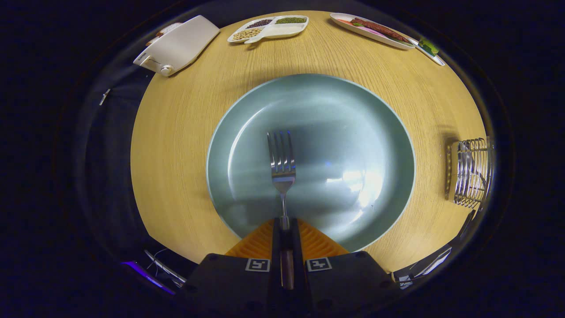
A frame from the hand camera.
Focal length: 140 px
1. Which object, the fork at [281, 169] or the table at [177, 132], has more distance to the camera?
table
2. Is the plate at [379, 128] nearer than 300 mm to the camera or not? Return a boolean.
True
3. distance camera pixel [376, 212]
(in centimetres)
12.4
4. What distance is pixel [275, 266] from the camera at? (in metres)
0.061
